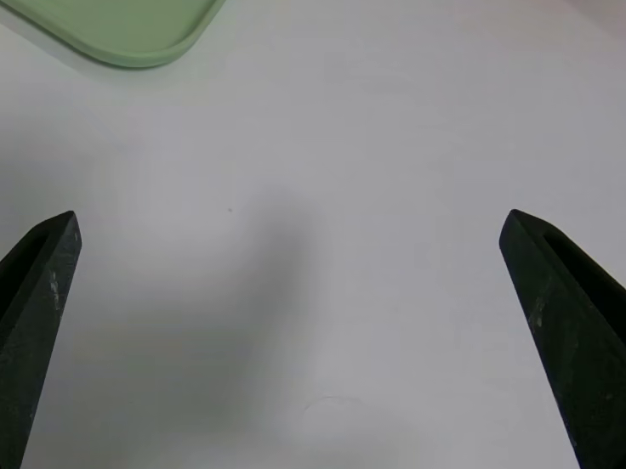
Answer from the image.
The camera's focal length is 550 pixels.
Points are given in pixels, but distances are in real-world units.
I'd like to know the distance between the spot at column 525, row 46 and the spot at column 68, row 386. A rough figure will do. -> 29 centimetres
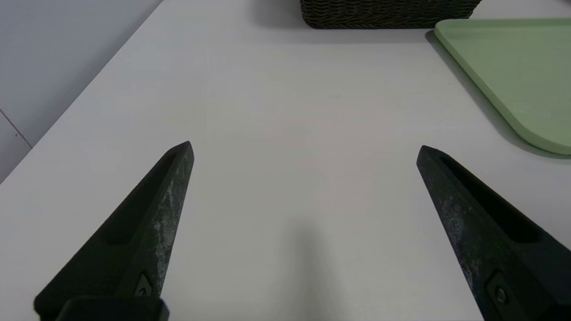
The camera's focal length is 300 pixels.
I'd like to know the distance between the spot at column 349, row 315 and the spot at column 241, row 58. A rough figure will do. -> 32 centimetres
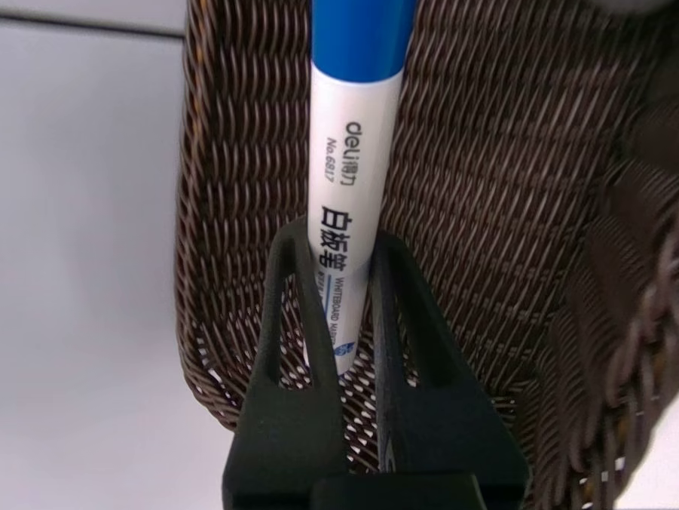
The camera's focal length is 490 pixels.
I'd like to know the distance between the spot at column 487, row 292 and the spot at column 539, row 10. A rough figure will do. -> 12 centimetres
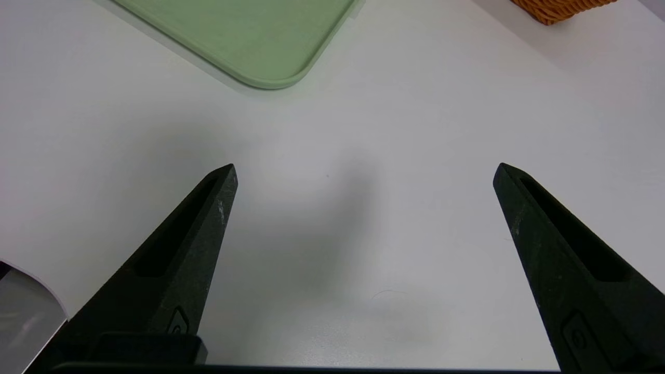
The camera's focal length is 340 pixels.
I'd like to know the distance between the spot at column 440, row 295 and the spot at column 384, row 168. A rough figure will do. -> 9 centimetres
